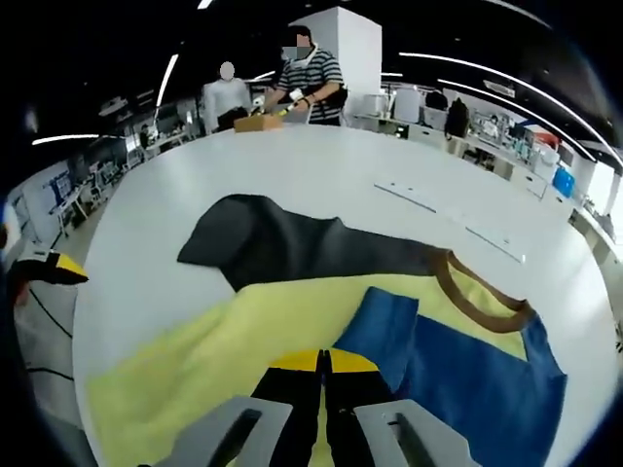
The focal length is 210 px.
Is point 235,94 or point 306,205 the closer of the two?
point 306,205

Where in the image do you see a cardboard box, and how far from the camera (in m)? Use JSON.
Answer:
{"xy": [258, 122], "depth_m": 0.961}

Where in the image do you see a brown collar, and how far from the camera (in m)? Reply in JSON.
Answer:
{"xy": [477, 292], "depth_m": 0.161}

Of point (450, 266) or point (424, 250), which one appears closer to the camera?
point (450, 266)

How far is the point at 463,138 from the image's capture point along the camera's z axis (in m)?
1.48

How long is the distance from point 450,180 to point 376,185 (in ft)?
0.76

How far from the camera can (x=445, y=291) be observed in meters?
0.17

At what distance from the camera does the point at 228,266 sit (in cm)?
19.9

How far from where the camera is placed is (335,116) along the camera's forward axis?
1.20 metres

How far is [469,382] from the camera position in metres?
0.10

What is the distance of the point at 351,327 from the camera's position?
0.14 metres

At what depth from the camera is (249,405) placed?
0.168 ft

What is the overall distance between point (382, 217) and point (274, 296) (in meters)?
0.18

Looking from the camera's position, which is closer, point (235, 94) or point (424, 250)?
point (424, 250)

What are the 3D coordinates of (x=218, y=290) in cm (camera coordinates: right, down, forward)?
(-9.7, 3.6, 17.8)

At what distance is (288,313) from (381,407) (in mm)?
114

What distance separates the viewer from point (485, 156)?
2.95 meters

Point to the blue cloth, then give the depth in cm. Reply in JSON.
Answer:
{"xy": [467, 379], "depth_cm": 10.1}

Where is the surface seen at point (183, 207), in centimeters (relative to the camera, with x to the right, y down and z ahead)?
(-25.0, -8.2, 31.2)

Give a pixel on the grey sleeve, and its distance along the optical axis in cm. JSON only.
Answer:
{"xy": [282, 243], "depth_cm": 21.6}

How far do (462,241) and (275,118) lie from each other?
1.15 meters
